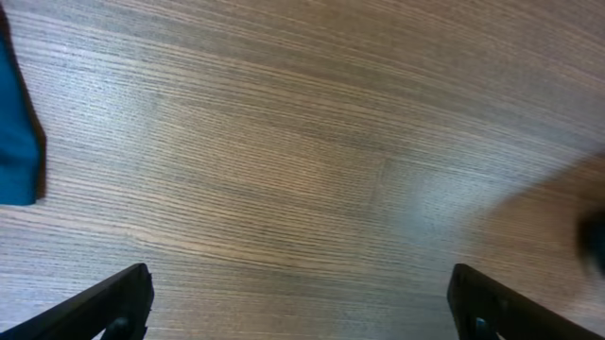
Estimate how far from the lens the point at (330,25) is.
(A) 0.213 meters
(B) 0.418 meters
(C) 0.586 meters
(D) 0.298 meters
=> (A)
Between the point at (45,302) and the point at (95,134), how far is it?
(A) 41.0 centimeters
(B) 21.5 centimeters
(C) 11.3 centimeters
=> (C)
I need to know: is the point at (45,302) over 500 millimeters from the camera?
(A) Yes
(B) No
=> (B)
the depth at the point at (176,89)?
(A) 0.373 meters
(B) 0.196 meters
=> (B)
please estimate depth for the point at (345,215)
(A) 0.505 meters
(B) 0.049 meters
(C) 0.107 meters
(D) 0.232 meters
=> (D)
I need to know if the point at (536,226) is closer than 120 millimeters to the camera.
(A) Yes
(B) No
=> (B)
